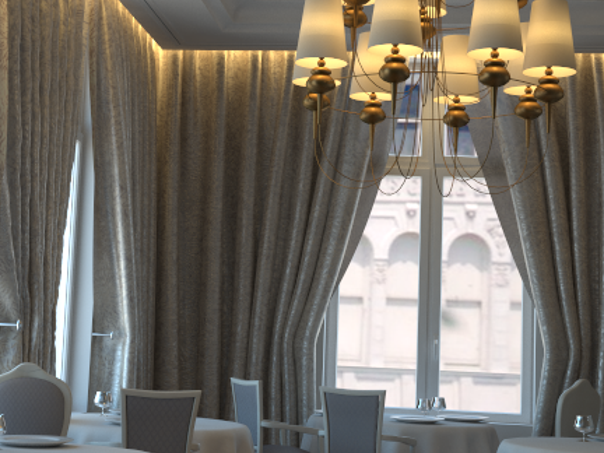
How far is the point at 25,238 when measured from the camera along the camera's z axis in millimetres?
7821

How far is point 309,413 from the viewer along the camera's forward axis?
35.7ft

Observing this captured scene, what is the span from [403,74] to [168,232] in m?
5.87

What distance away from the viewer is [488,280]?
702 inches

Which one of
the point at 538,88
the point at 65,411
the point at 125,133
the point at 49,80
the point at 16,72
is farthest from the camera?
the point at 125,133

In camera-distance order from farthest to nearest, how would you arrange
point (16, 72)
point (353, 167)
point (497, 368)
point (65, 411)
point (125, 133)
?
point (497, 368)
point (353, 167)
point (125, 133)
point (16, 72)
point (65, 411)

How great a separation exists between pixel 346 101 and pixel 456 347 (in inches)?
287

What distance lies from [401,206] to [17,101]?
10942 millimetres

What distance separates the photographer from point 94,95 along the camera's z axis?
965cm

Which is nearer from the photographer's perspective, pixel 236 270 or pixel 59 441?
pixel 59 441

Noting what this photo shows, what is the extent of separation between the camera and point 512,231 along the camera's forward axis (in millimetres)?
11181

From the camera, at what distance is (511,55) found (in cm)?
586

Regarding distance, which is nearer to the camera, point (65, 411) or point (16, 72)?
point (65, 411)

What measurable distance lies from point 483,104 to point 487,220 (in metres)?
6.71

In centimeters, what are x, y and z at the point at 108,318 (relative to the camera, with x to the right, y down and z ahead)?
(-160, 75, 1018)

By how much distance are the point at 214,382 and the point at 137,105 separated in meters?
2.56

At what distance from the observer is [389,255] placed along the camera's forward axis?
59.1 ft

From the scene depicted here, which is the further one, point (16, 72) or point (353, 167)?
point (353, 167)

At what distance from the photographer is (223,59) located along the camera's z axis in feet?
37.6

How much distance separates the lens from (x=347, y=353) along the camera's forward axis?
1793 centimetres

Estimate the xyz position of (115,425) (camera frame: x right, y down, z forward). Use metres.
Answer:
(-1.19, 1.26, 7.87)

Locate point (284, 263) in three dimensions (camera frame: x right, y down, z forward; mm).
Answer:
(-161, 330, 11174)

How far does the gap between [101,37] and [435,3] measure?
13.4 feet
